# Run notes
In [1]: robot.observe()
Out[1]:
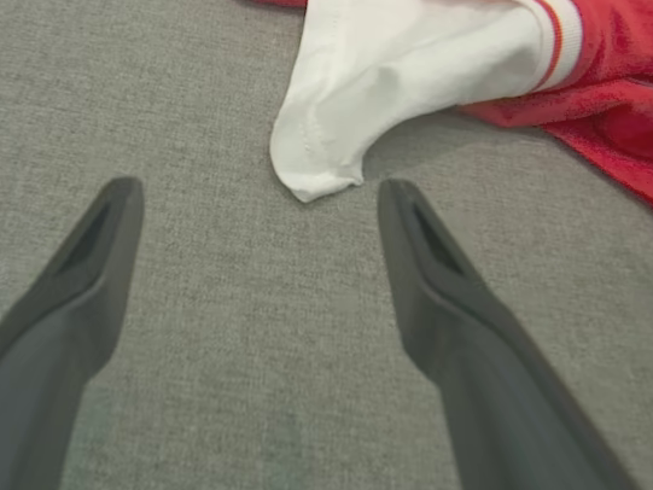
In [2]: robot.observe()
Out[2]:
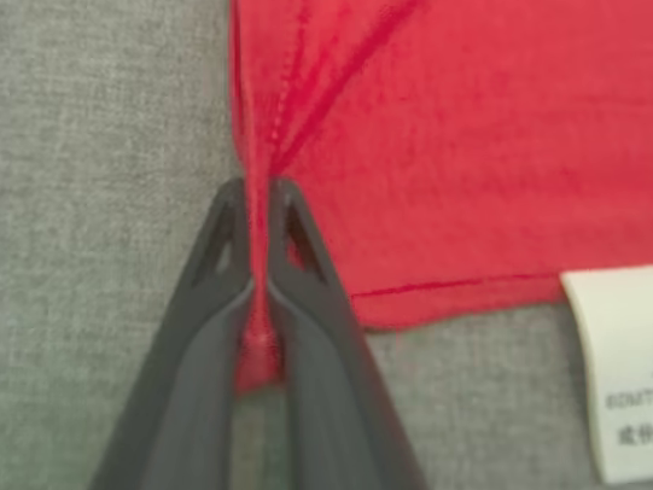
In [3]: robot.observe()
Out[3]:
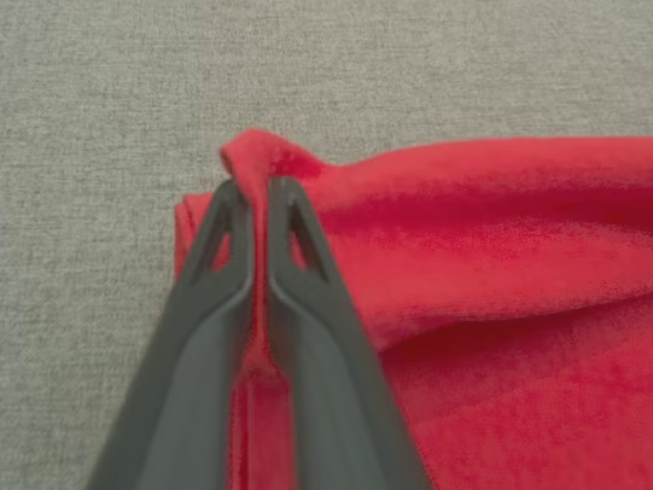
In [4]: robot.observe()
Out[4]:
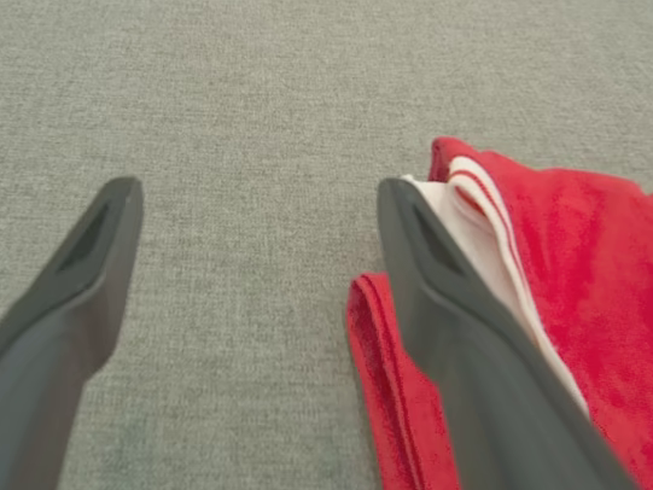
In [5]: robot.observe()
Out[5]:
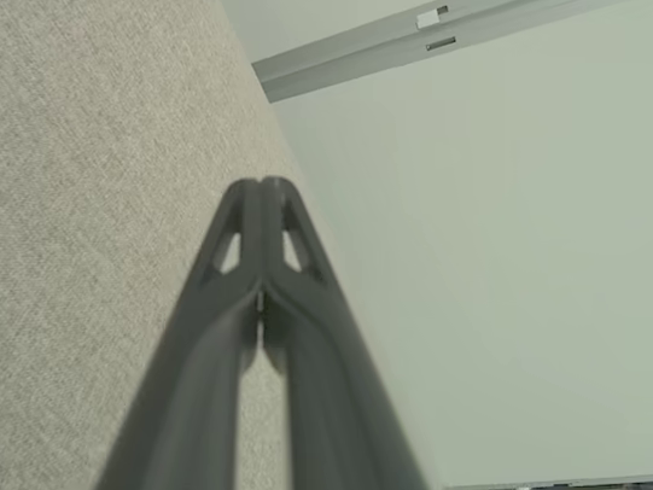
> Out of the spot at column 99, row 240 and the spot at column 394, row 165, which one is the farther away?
the spot at column 394, row 165
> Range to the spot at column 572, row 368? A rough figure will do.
106cm
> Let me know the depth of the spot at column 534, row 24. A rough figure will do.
68cm
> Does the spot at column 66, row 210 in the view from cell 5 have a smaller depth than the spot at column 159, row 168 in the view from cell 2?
no
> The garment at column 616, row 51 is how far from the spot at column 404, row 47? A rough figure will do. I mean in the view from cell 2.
4cm
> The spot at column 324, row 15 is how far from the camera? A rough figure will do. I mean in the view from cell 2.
11cm
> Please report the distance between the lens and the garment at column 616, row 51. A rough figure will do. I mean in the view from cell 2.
12cm
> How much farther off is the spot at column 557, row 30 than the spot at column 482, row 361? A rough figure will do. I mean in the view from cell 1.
13cm
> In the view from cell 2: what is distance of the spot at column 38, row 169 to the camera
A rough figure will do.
9cm
